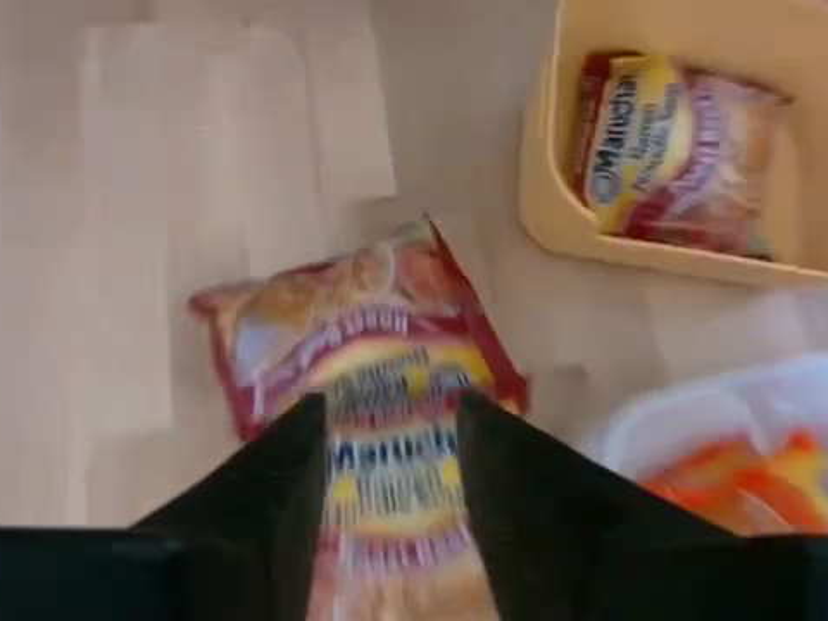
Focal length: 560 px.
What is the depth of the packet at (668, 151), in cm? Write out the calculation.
Actual span ≈ 12.1 cm
Opposite edges: (576, 139), (770, 165)
Apparent span = sqrt((770 - 576)^2 + (165 - 139)^2) = 196 px
Distance = focal length * actual span / apparent span = 560 * 12.1 / 196 = 34.6 cm
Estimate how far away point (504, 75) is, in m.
0.368
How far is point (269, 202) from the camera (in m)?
0.341
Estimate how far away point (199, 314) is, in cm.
32.4
